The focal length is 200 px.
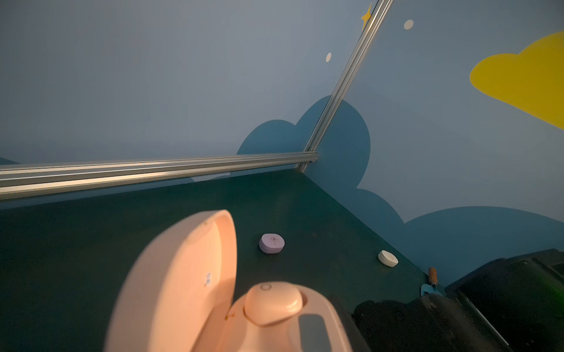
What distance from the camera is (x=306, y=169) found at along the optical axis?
0.939 metres

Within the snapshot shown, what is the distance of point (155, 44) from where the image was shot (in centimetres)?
31.6

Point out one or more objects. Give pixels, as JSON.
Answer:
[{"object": "peach-pink oval plastic charging case", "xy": [189, 268]}]

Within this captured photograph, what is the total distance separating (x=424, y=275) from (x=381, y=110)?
1.822 ft

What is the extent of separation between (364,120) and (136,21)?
0.707 meters

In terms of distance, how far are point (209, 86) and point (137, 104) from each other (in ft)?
0.460

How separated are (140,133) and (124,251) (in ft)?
0.668

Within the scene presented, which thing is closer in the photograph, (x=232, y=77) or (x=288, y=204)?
(x=232, y=77)

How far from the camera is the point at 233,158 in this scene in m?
0.529

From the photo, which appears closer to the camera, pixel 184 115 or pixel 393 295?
pixel 184 115

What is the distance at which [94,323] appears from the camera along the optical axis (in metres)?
0.242

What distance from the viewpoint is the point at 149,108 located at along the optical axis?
363 mm

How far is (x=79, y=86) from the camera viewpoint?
0.286 metres

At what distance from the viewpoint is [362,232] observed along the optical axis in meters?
0.711

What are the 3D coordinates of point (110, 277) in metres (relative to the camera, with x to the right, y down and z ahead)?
(-0.243, 0.110, 0.287)

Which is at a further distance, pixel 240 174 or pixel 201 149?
pixel 240 174

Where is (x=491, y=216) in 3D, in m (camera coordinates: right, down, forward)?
(0.648, 0.057, 0.598)

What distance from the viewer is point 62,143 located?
0.309 m
